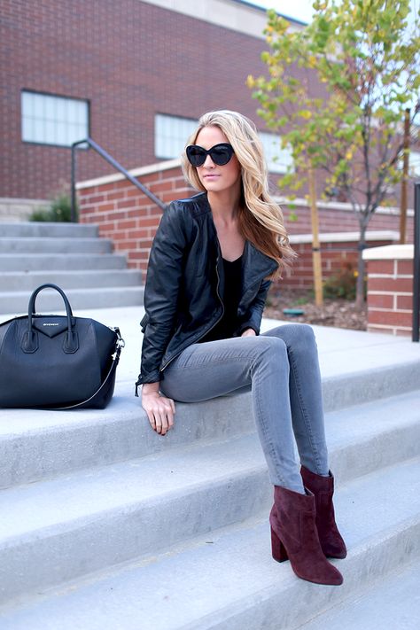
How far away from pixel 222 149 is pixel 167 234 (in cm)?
36

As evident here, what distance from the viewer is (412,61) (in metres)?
5.12

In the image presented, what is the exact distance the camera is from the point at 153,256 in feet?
7.13

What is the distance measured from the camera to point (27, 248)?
227 inches

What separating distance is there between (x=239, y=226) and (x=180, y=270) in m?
0.34

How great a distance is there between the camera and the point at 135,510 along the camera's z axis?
6.06 feet

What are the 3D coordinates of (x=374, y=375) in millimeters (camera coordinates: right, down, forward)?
(829, 304, 3084)

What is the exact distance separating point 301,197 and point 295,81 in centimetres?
652

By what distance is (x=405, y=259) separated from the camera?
13.8 ft

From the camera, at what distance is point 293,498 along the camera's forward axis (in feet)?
5.80

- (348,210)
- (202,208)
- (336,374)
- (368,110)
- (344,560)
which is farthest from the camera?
(348,210)

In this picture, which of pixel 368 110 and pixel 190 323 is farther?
pixel 368 110

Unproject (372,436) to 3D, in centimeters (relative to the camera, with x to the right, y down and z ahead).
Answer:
(69, 52, 260)

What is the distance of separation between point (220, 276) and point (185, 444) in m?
0.65

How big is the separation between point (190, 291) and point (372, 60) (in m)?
3.86

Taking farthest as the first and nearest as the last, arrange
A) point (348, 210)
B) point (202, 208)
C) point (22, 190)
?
point (22, 190) → point (348, 210) → point (202, 208)

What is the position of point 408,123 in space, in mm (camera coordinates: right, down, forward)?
(1700, -1643, 5250)

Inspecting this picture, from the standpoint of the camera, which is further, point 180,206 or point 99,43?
point 99,43

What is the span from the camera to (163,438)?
226cm

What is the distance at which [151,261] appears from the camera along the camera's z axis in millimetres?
2182

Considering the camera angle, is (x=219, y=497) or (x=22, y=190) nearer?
(x=219, y=497)

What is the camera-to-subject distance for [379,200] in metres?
5.62

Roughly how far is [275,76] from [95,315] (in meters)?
2.90
